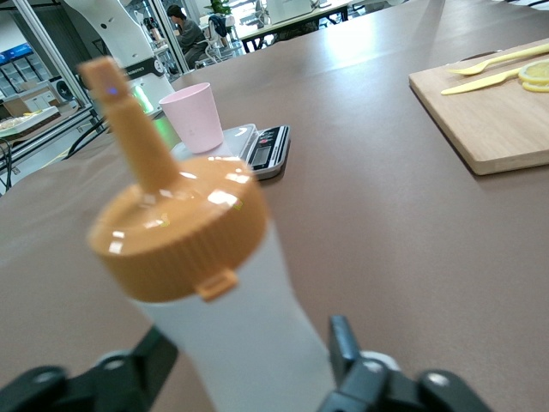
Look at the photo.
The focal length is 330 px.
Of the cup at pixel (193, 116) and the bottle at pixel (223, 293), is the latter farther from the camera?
No
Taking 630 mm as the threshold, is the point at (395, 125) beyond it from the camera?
No
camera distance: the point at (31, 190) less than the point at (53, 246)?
No
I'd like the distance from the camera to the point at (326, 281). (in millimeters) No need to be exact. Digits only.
269
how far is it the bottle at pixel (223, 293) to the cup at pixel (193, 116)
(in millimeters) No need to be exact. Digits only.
378
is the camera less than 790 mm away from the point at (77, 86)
No
